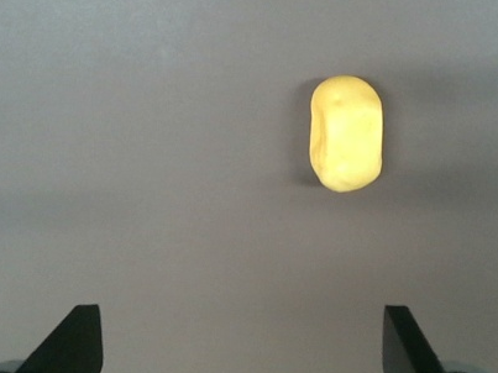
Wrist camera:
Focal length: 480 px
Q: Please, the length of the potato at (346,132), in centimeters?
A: 9.2
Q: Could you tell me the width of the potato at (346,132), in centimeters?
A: 5.9
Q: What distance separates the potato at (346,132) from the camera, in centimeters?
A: 36.9
